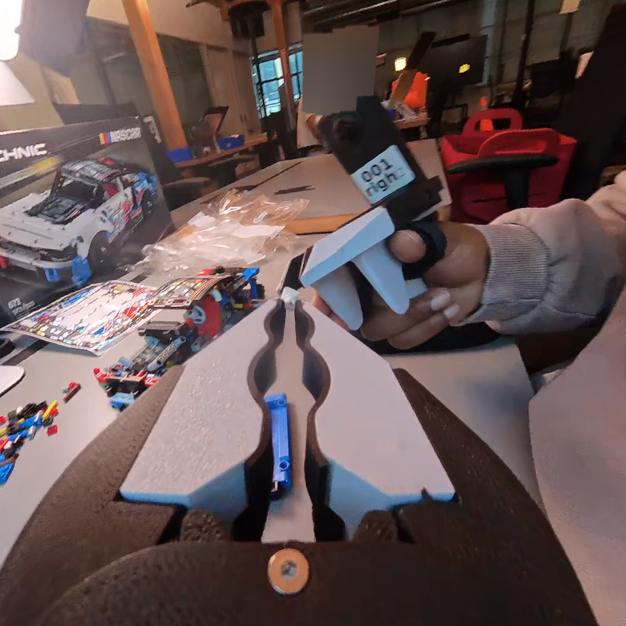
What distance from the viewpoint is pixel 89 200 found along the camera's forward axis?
0.60 metres

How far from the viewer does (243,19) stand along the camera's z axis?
4234 millimetres

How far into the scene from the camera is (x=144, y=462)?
0.215 feet

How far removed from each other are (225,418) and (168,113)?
4.68 metres

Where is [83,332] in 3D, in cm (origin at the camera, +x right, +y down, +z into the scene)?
(-32.0, 3.0, 45.5)

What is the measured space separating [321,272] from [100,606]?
0.14 meters

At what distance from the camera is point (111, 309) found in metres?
0.50

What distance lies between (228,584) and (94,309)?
56.0cm

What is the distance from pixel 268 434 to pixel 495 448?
0.22 m

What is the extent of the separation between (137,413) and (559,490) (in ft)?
0.69

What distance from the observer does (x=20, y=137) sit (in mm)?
509

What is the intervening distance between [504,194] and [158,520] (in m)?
1.14

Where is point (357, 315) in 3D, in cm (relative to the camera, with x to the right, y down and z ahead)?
(2.7, 0.4, 22.8)

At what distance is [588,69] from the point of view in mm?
1120

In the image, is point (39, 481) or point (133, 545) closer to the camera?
point (133, 545)

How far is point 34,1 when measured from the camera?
49.5cm

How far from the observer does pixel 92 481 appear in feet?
0.20

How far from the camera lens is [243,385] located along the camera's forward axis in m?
0.09

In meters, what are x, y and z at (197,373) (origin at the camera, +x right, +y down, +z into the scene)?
(-0.032, 0.017, 0.091)
